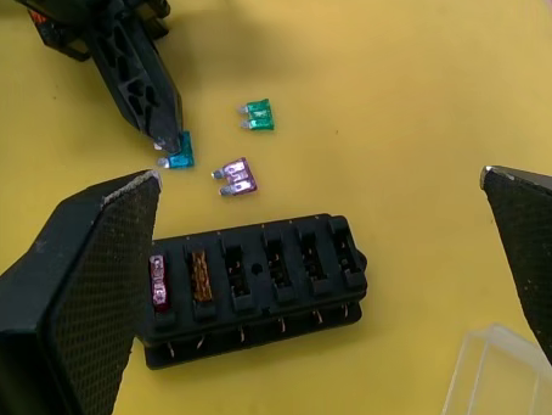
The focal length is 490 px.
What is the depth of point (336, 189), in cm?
25.1
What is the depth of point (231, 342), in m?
0.189
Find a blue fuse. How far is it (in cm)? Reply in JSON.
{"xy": [184, 158], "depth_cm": 23.7}
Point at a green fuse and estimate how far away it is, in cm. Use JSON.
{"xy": [259, 110], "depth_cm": 26.1}
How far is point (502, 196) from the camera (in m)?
0.097
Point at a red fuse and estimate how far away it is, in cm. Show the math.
Position in the image: (159, 289)
Opposite edges: (155, 256), (161, 310)
Size in pixels = sqrt((161 - 155)^2 + (310 - 256)^2) = 54 px
Physical size: about 2.0 cm
Depth = focal length * physical size / size in pixels = 490 * 2.0 / 54 = 18.1 cm
